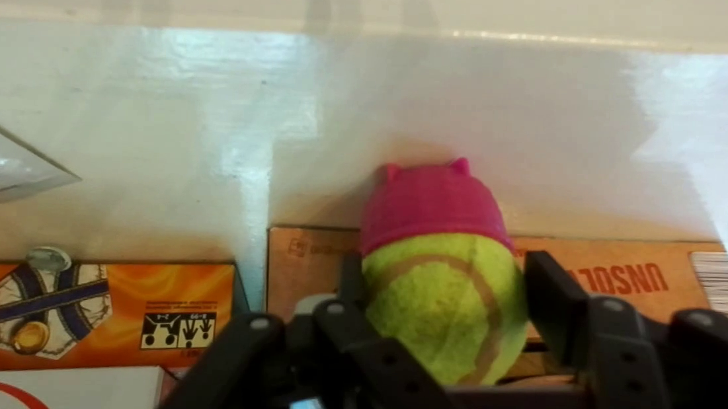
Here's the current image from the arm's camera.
Q: Which lies at the greater depth: the white countertop at (x=150, y=171) or the tennis ball at (x=441, y=309)?
A: white countertop
Q: Point (x=642, y=380) from the tennis ball at (x=441, y=309), distance? In centimetres, please. Round it.
A: 7
Q: What's the depth of the small pink cup at (x=431, y=201) in this frame? In centimetres, please. Round it.
A: 17
Q: Find the distance between point (x=133, y=228) and the camera. In centimetres, please. Round it.
A: 21
